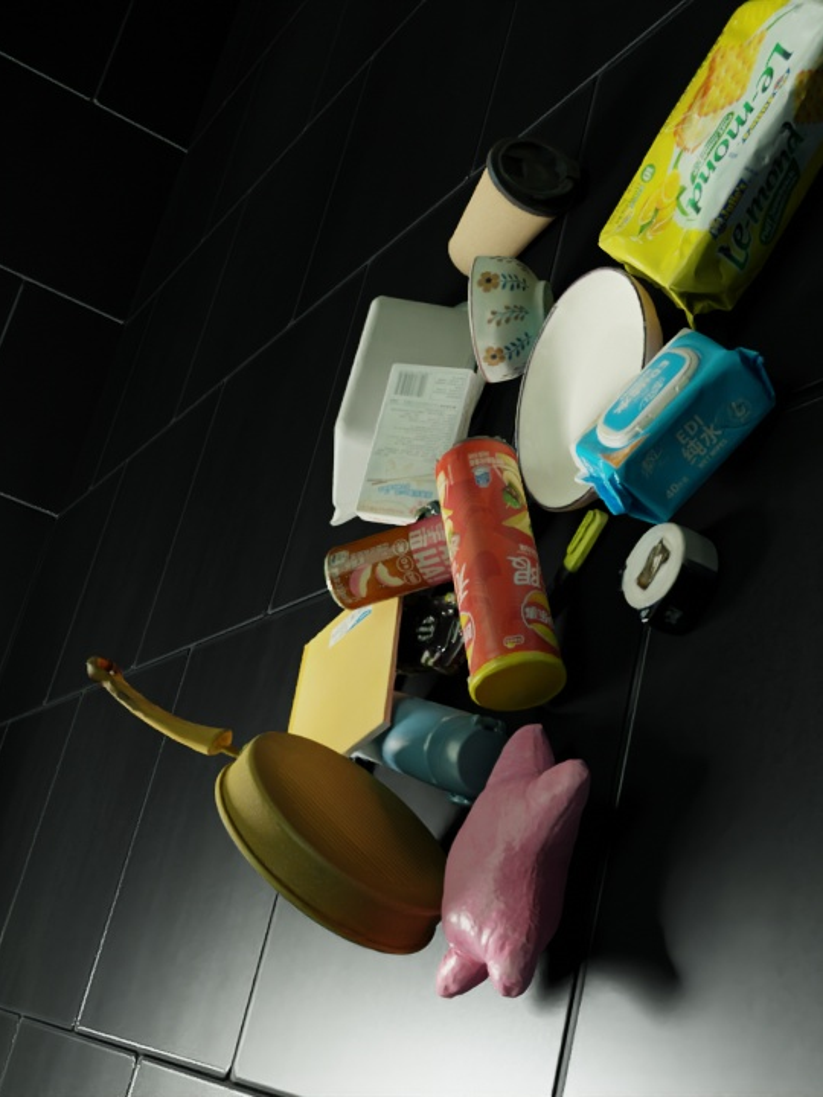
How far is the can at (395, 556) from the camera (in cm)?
119.3
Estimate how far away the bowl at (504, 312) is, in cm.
124.6
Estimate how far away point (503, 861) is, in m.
0.905
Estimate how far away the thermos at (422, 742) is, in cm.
111.4
